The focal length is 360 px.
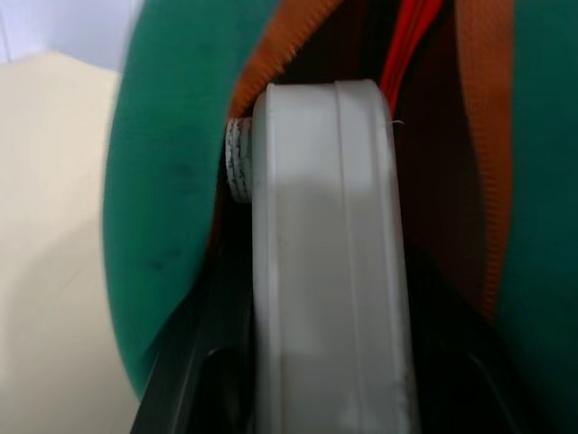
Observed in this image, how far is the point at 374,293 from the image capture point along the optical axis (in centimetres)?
6.1

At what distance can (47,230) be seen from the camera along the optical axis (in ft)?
0.781

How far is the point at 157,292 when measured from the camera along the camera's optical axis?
0.220 ft

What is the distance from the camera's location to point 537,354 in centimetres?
5.8

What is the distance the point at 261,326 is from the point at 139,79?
47mm

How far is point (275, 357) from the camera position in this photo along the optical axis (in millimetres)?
59

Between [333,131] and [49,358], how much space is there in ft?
0.618

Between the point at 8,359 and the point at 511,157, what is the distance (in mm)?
223

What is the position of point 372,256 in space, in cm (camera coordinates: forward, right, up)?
(6.2, 1.5, -0.7)

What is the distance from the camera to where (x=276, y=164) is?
6.7 centimetres

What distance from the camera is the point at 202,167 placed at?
6.5 centimetres

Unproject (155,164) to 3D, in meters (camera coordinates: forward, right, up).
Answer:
(0.063, -0.024, 0.010)

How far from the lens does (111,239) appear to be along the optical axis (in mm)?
63

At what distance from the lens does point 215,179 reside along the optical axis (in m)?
0.067

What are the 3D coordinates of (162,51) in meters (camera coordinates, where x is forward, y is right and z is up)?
(0.060, -0.021, 0.028)

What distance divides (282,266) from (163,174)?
27mm

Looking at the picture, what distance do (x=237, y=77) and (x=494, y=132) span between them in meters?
0.047
